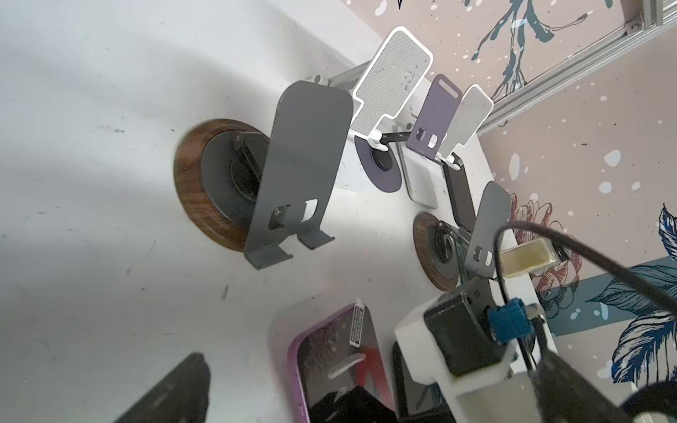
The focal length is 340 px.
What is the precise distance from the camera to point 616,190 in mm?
650

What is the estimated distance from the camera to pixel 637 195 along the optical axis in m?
0.623

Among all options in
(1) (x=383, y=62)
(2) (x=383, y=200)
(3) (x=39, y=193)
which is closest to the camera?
(3) (x=39, y=193)

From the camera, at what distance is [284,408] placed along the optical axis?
0.709 ft

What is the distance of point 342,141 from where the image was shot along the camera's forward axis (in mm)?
227

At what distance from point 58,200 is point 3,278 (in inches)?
1.42

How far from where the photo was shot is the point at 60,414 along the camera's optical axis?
15.1 centimetres

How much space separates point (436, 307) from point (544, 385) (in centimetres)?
7.6

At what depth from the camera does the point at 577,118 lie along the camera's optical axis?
28.35 inches

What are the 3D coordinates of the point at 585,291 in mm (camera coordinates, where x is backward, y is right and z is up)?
(-673, 512, -153)

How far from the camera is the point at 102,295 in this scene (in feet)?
0.563

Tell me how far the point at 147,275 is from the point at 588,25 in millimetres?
885

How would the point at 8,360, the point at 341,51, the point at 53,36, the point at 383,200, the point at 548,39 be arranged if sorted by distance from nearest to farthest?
the point at 8,360 → the point at 53,36 → the point at 383,200 → the point at 341,51 → the point at 548,39

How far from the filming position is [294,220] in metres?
0.225

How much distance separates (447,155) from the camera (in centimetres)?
44.4

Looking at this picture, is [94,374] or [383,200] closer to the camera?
[94,374]

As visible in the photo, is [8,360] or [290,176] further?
[290,176]

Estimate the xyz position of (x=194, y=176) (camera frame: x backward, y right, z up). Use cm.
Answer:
(-21.4, -8.6, 2.1)

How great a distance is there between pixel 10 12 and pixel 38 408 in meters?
0.177

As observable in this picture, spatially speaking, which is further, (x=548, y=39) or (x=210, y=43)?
(x=548, y=39)

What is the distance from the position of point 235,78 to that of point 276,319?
181mm

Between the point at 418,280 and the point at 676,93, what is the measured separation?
2.256ft

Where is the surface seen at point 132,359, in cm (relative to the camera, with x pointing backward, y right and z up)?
(-17.2, -9.3, -6.2)
